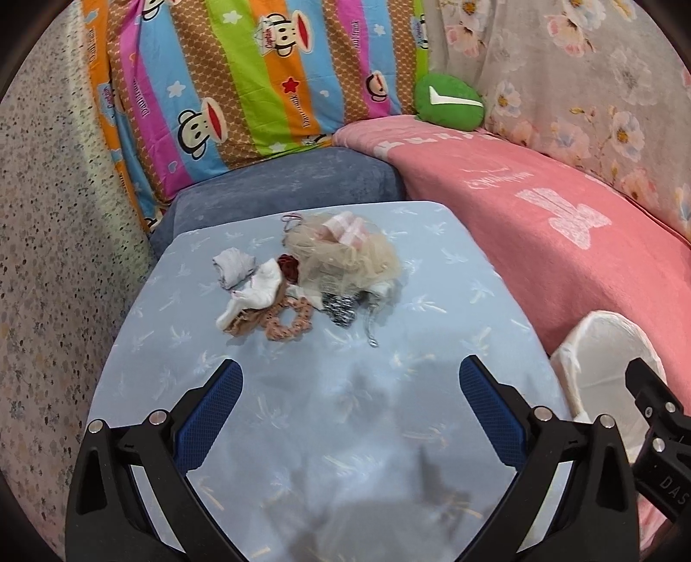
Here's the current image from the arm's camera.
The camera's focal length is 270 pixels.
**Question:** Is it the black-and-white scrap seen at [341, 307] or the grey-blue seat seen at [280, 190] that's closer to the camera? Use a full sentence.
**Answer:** In this photo, of the black-and-white scrap seen at [341, 307] and the grey-blue seat seen at [280, 190], the one closer to the camera is the black-and-white scrap.

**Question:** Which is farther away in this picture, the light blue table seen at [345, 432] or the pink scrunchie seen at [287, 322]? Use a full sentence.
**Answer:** Of the light blue table seen at [345, 432] and the pink scrunchie seen at [287, 322], the more remote from the camera is the pink scrunchie.

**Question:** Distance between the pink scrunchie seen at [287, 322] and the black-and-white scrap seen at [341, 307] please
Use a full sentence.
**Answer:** The direct distance between the pink scrunchie seen at [287, 322] and the black-and-white scrap seen at [341, 307] works out to 7.7 cm.

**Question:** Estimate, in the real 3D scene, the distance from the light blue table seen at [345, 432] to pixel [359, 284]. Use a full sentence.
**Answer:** Going straight from the light blue table seen at [345, 432] to pixel [359, 284] covers 17.0 cm.

